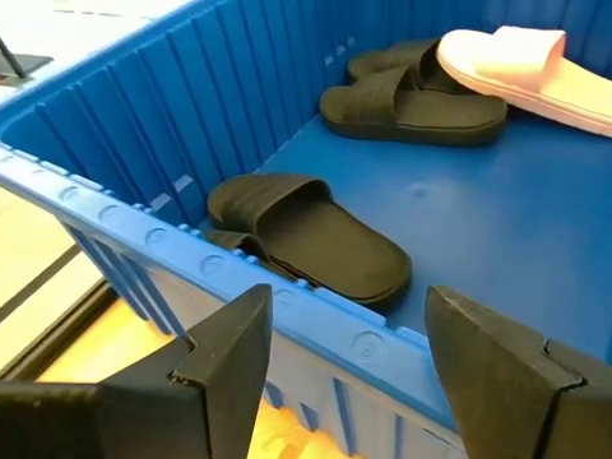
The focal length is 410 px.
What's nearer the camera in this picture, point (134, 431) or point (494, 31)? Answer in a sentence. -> From the camera's viewpoint, the closer of point (134, 431) and point (494, 31) is point (134, 431).
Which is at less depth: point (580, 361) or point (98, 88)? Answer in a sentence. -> In the depth comparison of point (580, 361) and point (98, 88), the closer one is point (580, 361).
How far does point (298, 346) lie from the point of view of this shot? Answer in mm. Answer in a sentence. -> The estimated depth of point (298, 346) from the camera is 128 millimeters.
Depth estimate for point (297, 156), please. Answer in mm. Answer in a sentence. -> In this image, the depth of point (297, 156) is roughly 525 millimeters.
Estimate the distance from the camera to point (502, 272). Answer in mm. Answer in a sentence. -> The camera is separated from point (502, 272) by 365 millimeters.
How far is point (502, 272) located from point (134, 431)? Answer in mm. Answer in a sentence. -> Going straight from point (502, 272) to point (134, 431) covers 379 millimeters.
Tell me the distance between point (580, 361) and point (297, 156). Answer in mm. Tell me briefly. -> Straight-line distance, point (580, 361) to point (297, 156): 478 millimeters.
